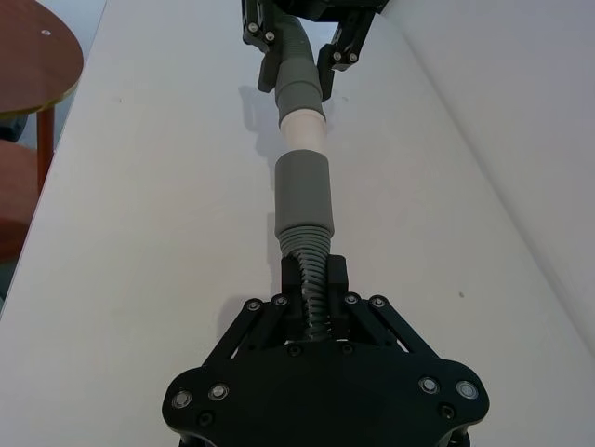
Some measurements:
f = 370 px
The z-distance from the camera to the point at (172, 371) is 167 mm.
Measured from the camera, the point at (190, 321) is 187 mm away.
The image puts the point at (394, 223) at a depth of 352 mm.
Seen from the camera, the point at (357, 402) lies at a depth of 97 mm.
